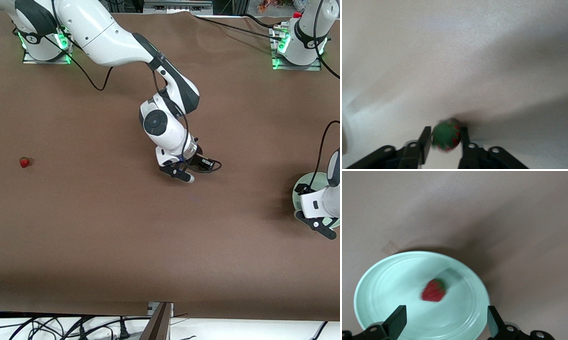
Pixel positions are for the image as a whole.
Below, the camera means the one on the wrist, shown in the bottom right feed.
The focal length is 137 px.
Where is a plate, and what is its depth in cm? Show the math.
Location: (395, 276)
Edges: (354, 295), (488, 295)
Size in the image = 488 - 354 = 134 px
True size ≈ 18.6 cm
Depth = focal length · true size / size in the image = 137 · 18.6 / 134 = 19.0 cm
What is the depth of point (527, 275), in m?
0.215
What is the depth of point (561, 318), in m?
0.248
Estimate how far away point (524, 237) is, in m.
0.194
